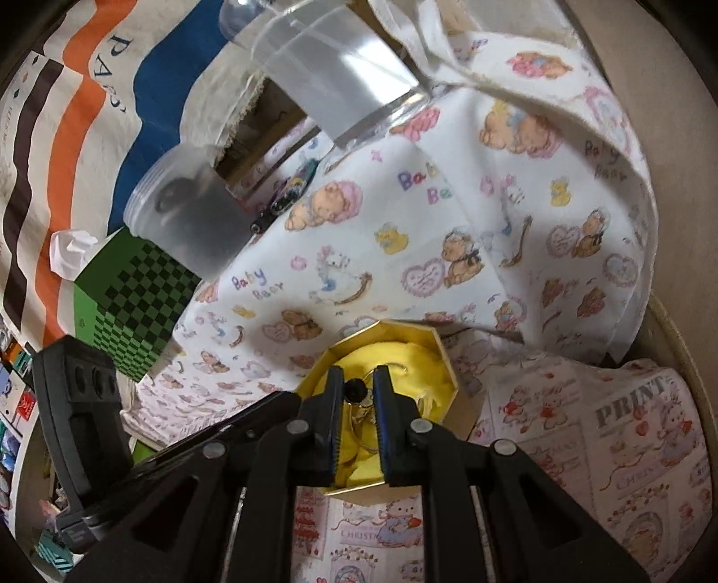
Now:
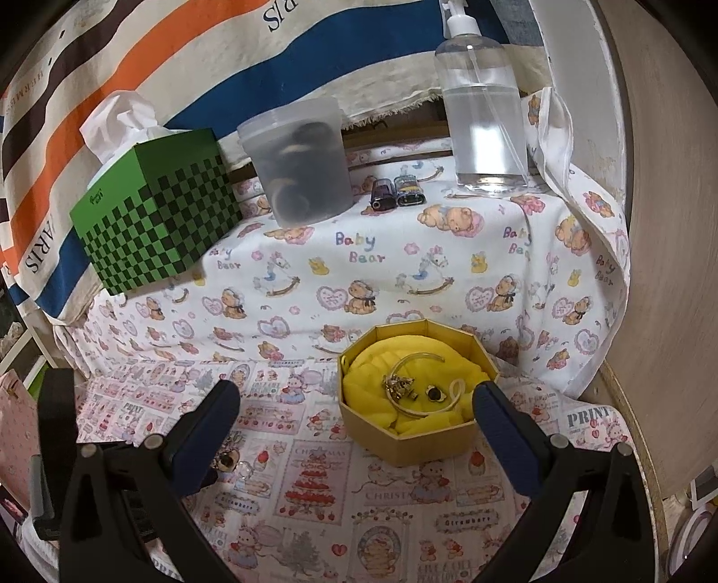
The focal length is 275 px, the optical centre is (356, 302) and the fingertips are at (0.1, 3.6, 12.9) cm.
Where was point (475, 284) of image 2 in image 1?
[405, 265]
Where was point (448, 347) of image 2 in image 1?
[417, 347]
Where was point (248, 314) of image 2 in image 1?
[229, 366]
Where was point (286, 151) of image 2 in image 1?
[164, 222]
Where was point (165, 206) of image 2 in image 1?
[121, 310]
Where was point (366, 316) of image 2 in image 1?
[319, 338]
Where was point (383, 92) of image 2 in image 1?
[219, 104]
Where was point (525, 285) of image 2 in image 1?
[479, 237]
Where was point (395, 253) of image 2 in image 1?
[287, 275]
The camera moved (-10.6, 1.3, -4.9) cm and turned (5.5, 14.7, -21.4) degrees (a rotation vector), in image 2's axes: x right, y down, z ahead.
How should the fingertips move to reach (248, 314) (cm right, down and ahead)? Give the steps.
In image 1: (229, 366)
Lens distortion: too large to triangulate
Depth by eye ≈ 26.4 cm
Right of the camera ≈ -11.0 cm
Down from the camera ≈ 1.2 cm
Offset = (right, down, depth) - fingertips = (-11.0, 1.2, 26.4) - (0.1, 3.6, 12.9) = (-11.1, -2.4, 13.5) cm
If I closed now, would that point be between the fingertips? no
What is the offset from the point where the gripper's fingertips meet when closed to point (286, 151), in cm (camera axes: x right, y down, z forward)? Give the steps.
In image 1: (164, 222)
Lens distortion: too large to triangulate
Depth by eye ≈ 18.6 cm
Right of the camera ≈ -5.5 cm
Down from the camera ≈ -11.7 cm
Offset = (right, down, depth) - fingertips = (-5.5, -11.7, 18.6) - (0.1, 3.6, 12.9) = (-5.6, -15.3, 5.7) cm
If I closed now, would that point be between the fingertips? no
